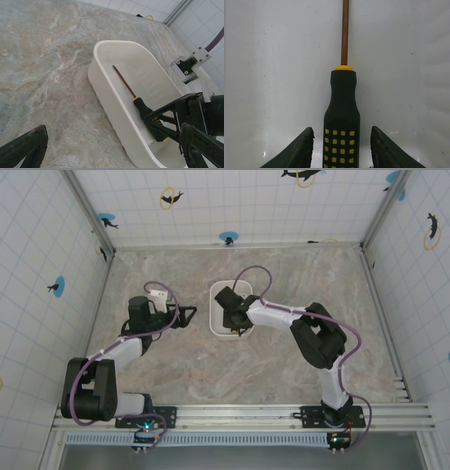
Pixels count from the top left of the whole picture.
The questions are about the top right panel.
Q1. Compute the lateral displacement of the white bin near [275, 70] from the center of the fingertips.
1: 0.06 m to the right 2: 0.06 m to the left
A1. 2

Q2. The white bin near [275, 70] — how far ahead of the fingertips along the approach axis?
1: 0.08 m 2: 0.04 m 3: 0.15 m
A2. 2

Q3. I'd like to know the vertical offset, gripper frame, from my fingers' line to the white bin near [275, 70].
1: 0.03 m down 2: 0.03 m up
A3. 2

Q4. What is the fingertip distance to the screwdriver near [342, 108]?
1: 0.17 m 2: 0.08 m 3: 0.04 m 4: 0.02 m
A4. 4

